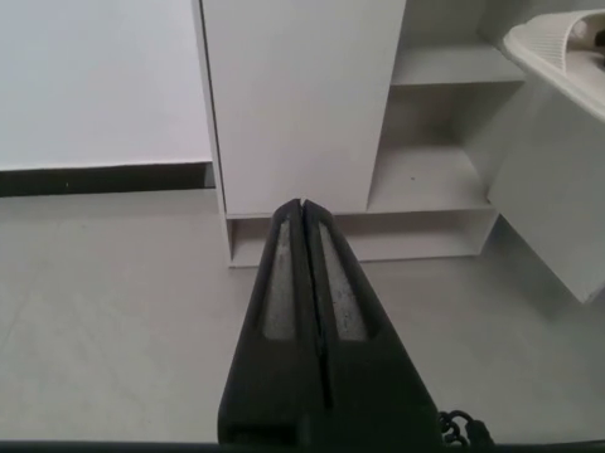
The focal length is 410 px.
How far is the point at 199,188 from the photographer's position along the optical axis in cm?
88.5

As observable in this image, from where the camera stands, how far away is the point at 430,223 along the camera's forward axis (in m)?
0.83

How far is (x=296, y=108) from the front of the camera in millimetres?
532

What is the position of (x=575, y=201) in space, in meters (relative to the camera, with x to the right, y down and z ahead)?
(0.336, -0.030, 0.538)

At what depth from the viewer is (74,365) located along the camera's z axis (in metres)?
0.58

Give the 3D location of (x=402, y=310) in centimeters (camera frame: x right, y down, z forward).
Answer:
(16.6, 14.2, 70.8)

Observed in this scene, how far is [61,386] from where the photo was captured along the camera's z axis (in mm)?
560

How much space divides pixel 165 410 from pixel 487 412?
0.45 meters

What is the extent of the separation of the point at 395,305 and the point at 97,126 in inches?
25.48

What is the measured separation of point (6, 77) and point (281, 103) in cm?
53.3

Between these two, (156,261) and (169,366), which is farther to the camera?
(156,261)

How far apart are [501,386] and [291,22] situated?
22.65 inches

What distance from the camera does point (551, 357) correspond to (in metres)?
0.66

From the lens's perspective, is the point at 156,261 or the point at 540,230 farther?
the point at 156,261

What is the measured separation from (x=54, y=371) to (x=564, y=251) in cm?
73.0

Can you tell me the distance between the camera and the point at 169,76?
728 millimetres

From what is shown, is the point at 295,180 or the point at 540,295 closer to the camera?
the point at 295,180

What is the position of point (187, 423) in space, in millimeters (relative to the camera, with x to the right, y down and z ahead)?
(-158, 269, 542)

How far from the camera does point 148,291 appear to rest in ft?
2.27

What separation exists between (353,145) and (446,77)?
16.6cm

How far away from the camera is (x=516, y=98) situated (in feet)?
2.06
